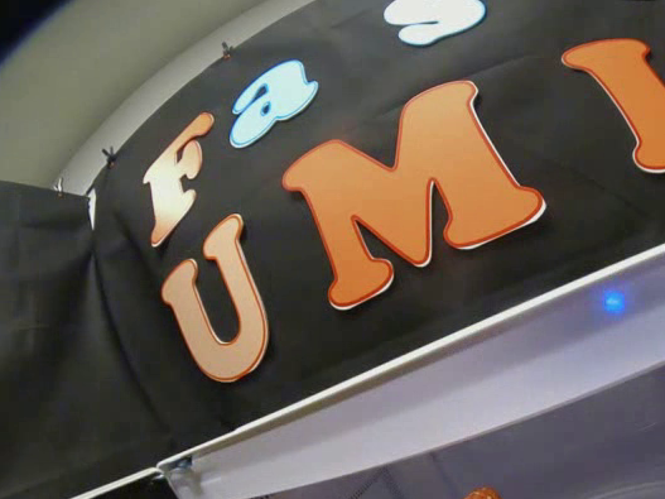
| the point at (332, 229) observed depth | 0.64 metres. |
| sensor-to-point at (524, 414) distance | 0.09 metres. |
| d_depth(the point at (206, 397), the point at (468, 402)) | 0.65 metres. |
| camera distance the point at (298, 196) minus the point at (403, 228) | 0.11 metres. |
| distance camera to the point at (328, 104) | 0.71 metres. |
| spatial distance the point at (206, 397) to the point at (332, 229) | 0.45 metres. |
